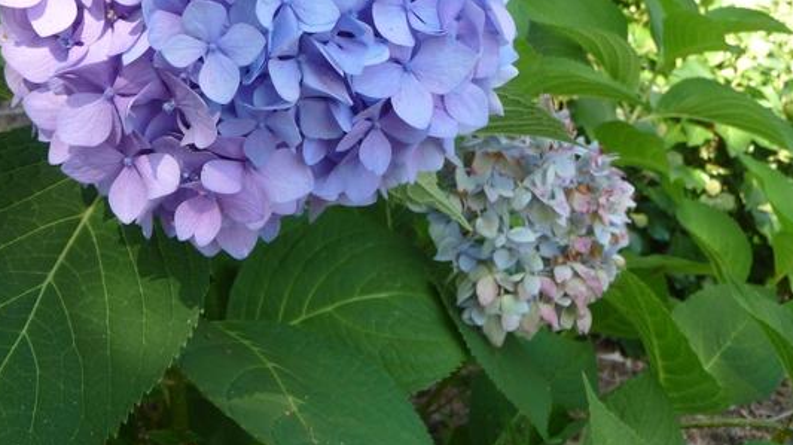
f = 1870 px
Input: Verify: pixel 195,185 has smaller depth from the camera than pixel 756,357. (yes/no)
Output: yes
Input: If I'm looking through this camera, how far away is the green leaf @ 351,295?
Output: It's 734 mm away.
Input: How far off is the green stem @ 735,423 from whoever took this picture?
Output: Maybe 822 mm.
Input: Under 600 mm from the camera, pixel 557,264? (yes/no)
Output: no
Input: Give me the direct distance from the green leaf @ 351,295 to the green stem @ 735,423.
Output: Approximately 197 mm.
Input: Guess how far pixel 378,31 is from the lens.
Output: Roughly 581 mm from the viewpoint.
